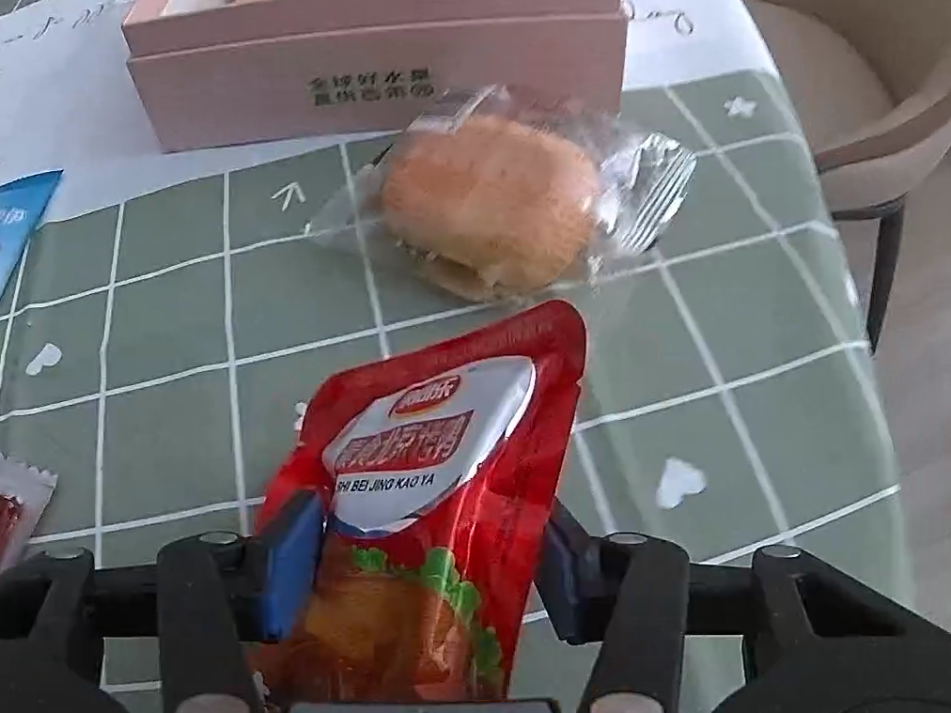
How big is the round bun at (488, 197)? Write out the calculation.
Physical size ≈ 5.8 cm
Edges: (458, 295), (513, 122)
Size in pixels = sqrt((513 - 458)^2 + (295 - 122)^2) = 182 px
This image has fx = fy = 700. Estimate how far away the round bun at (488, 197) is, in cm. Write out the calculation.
Distance from the camera = focal length * physical size / size in pixels = 700 * 5.8 / 182 = 22.3 cm
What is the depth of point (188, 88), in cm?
26.2
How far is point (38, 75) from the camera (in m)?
0.365
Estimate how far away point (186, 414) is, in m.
0.212
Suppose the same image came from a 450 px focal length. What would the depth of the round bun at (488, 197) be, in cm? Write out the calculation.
Distance from the camera = focal length * physical size / size in pixels = 450 * 5.8 / 182 = 14.3 cm
